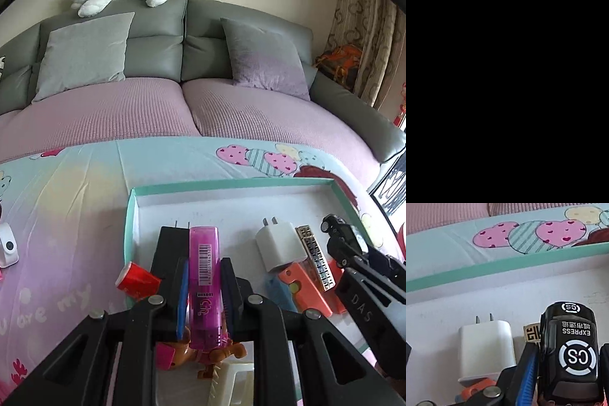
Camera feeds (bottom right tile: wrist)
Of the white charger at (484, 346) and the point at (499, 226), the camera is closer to the white charger at (484, 346).
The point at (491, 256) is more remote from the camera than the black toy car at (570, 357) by 6.4in.
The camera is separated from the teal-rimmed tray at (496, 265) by 8.3in.
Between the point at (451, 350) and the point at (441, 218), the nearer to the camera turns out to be the point at (451, 350).
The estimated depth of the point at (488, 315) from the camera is 8.2in.
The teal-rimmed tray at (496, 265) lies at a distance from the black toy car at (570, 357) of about 5.2in.
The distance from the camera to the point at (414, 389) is 7.0in.
